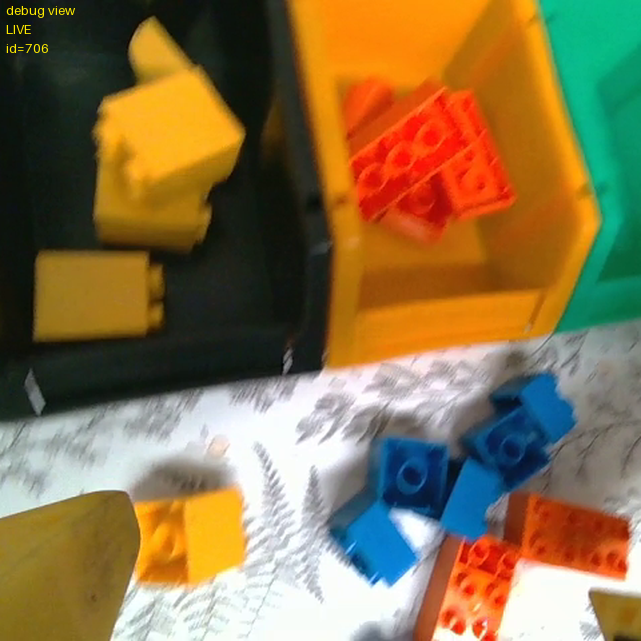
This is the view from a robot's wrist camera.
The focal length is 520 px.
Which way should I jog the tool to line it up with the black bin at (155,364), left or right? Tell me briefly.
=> Left, that's it.
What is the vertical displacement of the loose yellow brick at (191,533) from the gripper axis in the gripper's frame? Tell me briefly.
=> 83 mm down in the wrist view.
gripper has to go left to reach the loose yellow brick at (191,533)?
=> yep
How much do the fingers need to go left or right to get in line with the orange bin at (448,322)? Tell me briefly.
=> Just about 26 mm to the right.
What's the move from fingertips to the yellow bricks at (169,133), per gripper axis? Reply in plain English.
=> Should be 80 mm to the left, 51 mm up and 126 mm forward.
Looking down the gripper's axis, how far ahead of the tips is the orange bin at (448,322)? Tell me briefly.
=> Something like 143 mm.
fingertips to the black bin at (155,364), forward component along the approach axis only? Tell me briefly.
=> About 97 mm along the axis.
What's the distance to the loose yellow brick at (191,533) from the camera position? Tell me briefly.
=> Close to 192 mm.
